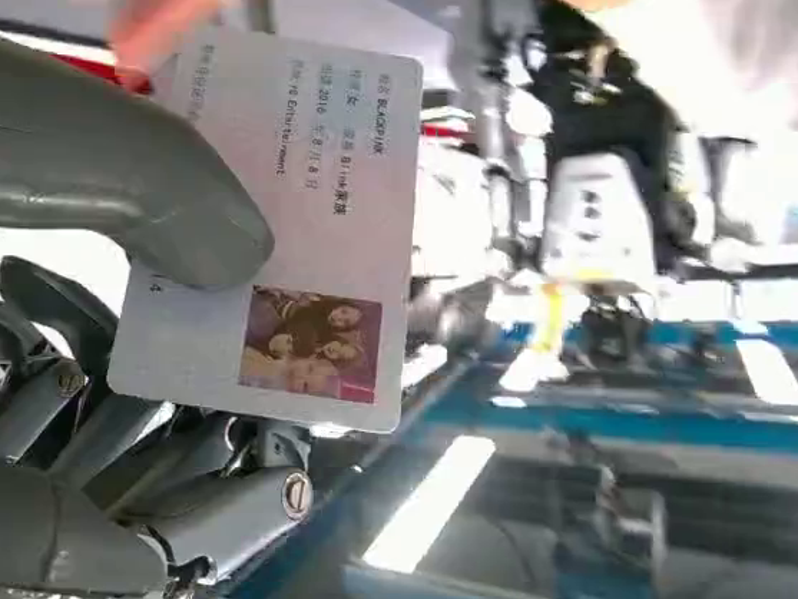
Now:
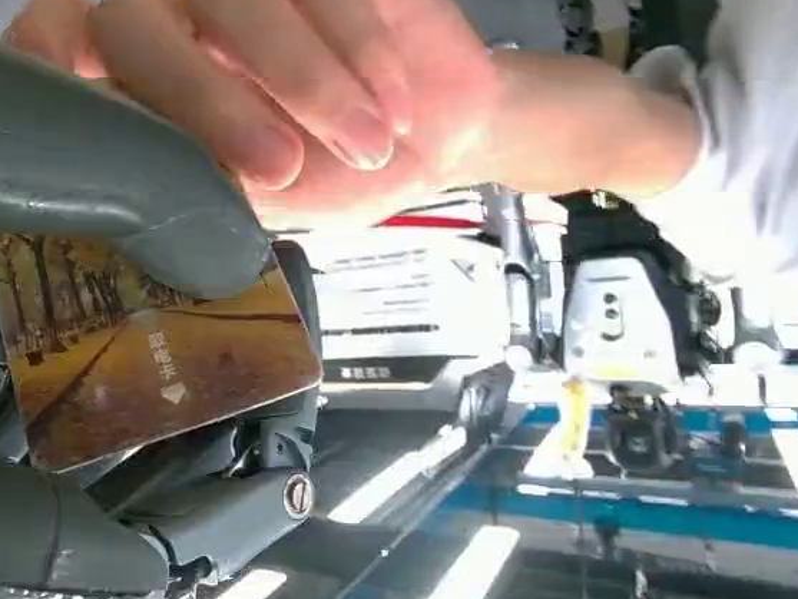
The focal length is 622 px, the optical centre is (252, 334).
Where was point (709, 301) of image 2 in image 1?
[686, 206]
